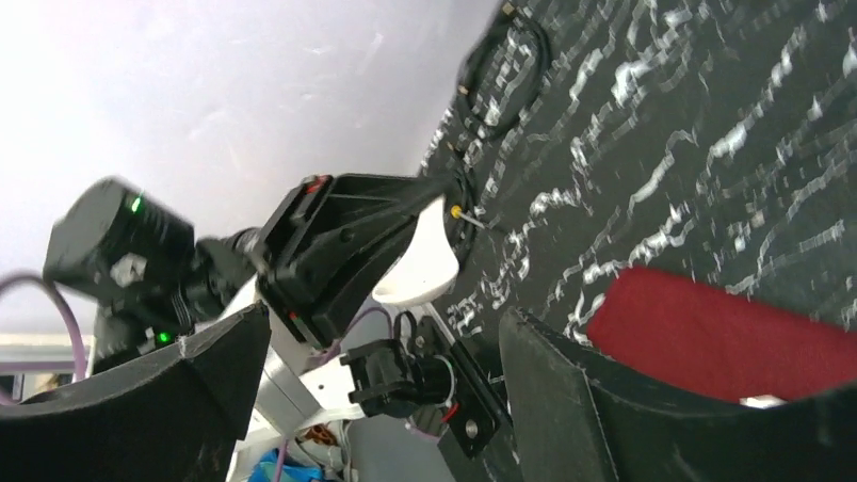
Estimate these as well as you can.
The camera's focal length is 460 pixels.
How far is the fingertip position from the red cloth at (726, 347)?
Answer: From the fingertips, the distance to the red cloth at (726, 347) comes to 30.4 centimetres.
